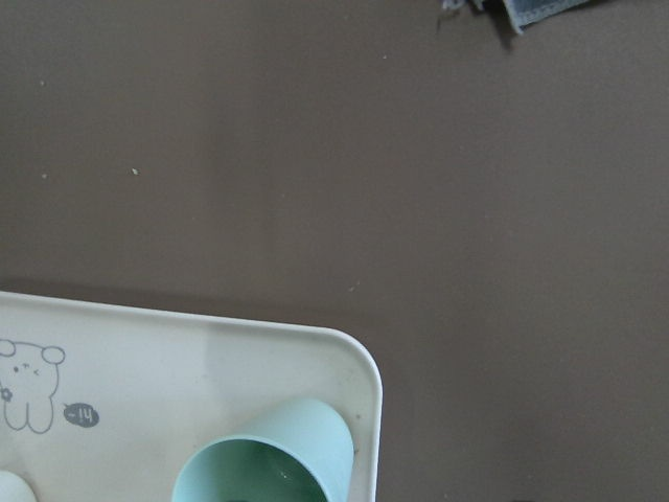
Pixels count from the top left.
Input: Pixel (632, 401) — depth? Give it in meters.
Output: 0.247 meters.
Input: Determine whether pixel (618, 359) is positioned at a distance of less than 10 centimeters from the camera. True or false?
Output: False.
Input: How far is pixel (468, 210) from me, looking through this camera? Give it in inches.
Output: 10.3 inches.
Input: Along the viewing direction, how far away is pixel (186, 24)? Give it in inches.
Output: 11.7 inches.
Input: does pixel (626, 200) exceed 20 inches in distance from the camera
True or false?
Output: False.
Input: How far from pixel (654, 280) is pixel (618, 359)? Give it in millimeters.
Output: 44 millimeters.
